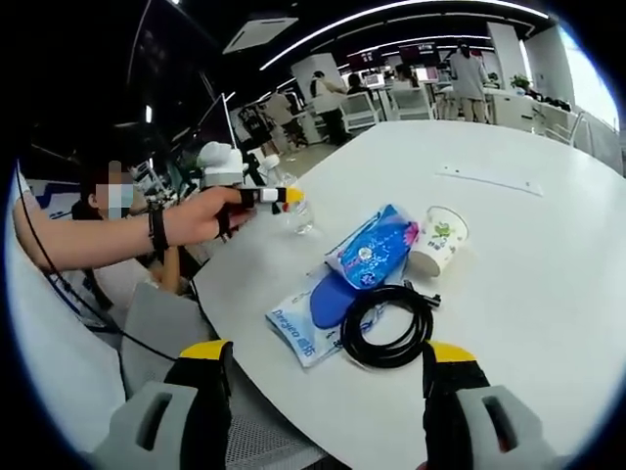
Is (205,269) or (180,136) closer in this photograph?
(205,269)

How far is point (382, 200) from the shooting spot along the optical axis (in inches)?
17.02

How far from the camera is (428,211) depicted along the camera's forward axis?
27.1 centimetres

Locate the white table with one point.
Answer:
(509, 245)

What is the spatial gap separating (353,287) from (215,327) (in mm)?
277

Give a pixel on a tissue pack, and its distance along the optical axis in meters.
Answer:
(293,333), 0.261 meters

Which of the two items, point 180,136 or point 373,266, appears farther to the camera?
point 180,136

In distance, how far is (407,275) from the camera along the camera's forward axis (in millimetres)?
277

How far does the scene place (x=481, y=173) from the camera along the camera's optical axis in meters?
0.38

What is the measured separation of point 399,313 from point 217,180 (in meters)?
0.32

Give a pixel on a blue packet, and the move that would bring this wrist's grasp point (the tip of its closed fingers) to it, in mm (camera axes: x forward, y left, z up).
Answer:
[377, 245], offset (170, -69, 57)

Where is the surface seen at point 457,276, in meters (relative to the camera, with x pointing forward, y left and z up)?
(0.243, -0.189, -0.042)

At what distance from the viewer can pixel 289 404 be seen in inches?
7.93

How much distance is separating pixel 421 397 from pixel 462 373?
15.2 centimetres

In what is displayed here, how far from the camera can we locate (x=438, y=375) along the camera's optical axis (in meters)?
0.07

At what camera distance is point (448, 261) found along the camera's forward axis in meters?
0.24

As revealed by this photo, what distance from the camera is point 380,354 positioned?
0.669 feet

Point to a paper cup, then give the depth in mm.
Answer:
(438, 238), 235 mm

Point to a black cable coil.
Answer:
(386, 323)

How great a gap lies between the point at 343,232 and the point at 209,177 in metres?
0.26

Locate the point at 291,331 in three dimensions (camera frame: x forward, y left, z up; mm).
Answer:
(263, 41, -116)

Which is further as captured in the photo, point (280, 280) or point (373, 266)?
point (280, 280)

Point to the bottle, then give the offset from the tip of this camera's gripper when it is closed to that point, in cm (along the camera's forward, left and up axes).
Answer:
(298, 217), offset (29.9, 6.0, 11.5)
